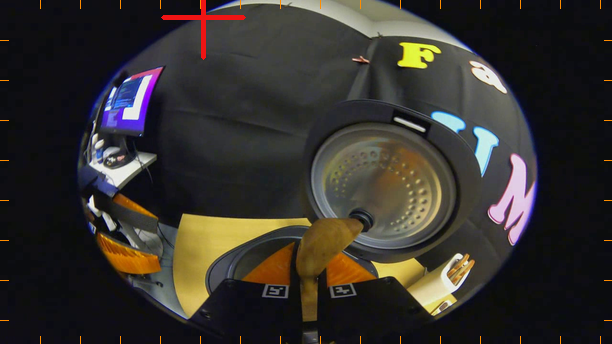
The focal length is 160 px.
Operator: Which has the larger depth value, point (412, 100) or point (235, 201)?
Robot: Point (235, 201).
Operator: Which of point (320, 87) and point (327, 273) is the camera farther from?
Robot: Point (320, 87).
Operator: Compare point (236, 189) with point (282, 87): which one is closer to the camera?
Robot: Point (282, 87).
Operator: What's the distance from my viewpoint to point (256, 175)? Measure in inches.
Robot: Approx. 35.4 inches.
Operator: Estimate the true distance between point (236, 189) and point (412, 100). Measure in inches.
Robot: Approx. 45.0 inches.
